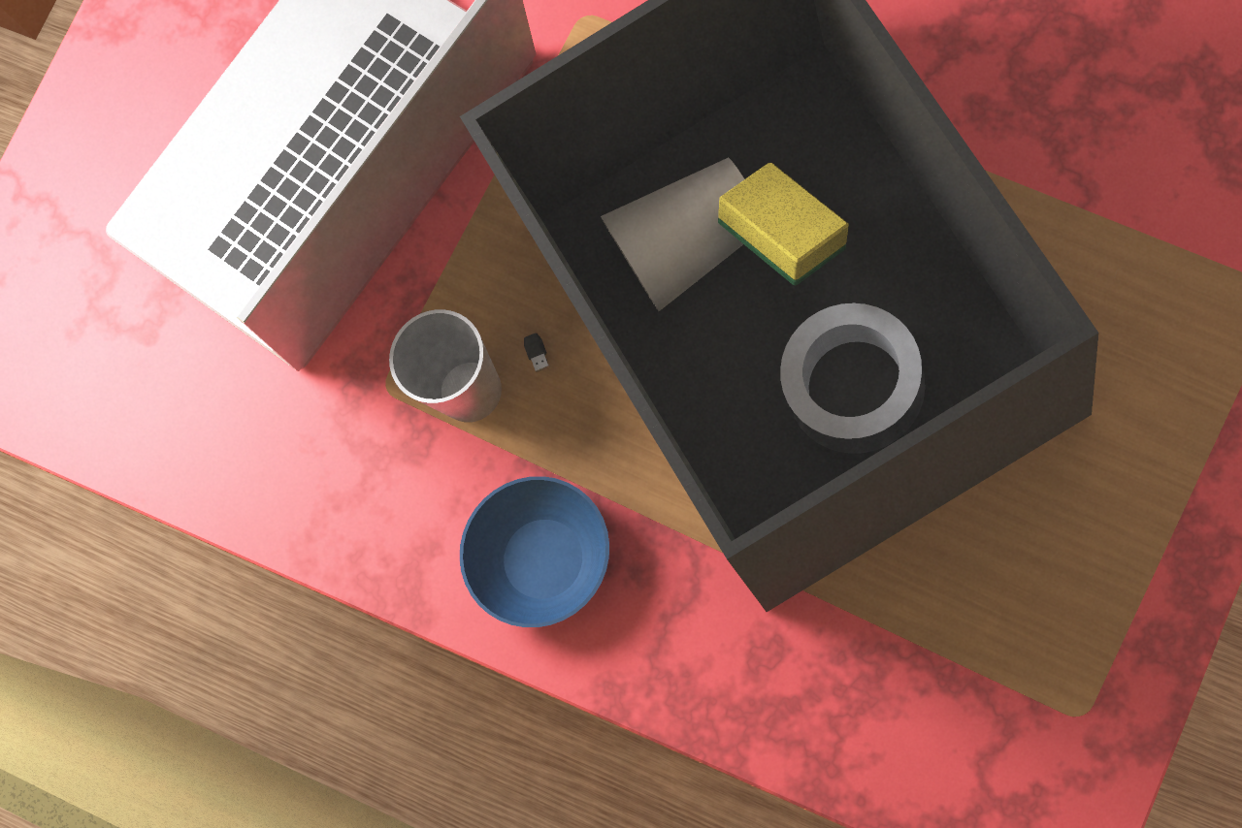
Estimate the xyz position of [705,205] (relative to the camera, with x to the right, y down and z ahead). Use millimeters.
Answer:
(68, -167, 1660)

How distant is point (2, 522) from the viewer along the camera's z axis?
2.68 metres

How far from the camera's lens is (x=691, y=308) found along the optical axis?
1.73 metres

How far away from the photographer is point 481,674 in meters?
2.50

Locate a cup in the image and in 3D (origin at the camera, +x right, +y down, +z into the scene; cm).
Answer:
(445, 366), at (-14.6, -4.0, 174.1)

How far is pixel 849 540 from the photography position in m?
1.58

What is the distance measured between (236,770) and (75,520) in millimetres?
678

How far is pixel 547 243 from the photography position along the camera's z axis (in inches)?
60.22

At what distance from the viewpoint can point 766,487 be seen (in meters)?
1.67

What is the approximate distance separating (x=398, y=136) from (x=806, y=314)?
36.3 centimetres

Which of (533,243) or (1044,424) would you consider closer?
(1044,424)

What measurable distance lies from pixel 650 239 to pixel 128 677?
1.22 metres

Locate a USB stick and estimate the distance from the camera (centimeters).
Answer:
[536,352], 173.6 centimeters

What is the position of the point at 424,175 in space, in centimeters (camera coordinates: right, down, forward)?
(-16.4, -19.9, 174.1)

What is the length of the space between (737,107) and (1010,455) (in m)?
0.39

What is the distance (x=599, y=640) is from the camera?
1.67 metres

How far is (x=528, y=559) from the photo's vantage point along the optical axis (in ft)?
5.57

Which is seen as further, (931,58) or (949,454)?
(931,58)
